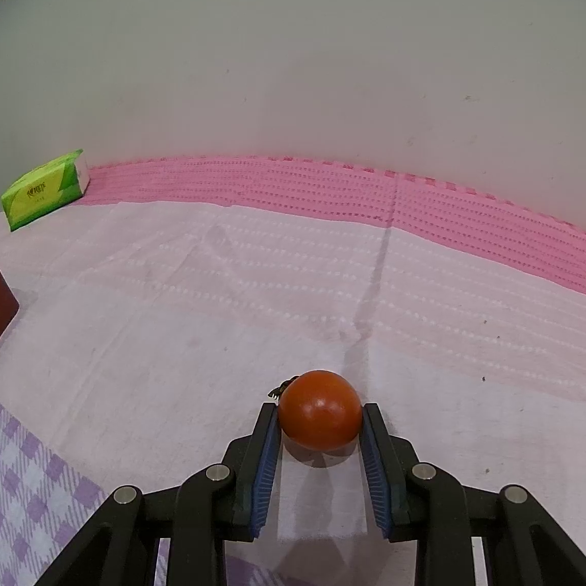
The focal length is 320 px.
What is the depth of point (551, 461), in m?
0.119
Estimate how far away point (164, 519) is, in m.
0.063
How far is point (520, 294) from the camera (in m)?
0.206
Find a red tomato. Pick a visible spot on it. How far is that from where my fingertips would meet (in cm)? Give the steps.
Where the fingertips would meet: pixel (321, 417), depth ≈ 12.9 cm
Red tomato: pixel (319, 407), depth ≈ 10.7 cm
Forward = object depth − fingertip depth = 10.7 − 12.9 = -2.2 cm
Right of the fingertips ≈ -0.1 cm
Down from the fingertips ≈ -1.0 cm
Total distance = √(forward² + right² + down²) = √((-2.2)² + (-0.1)² + (-1.0)²) = 2.4 cm
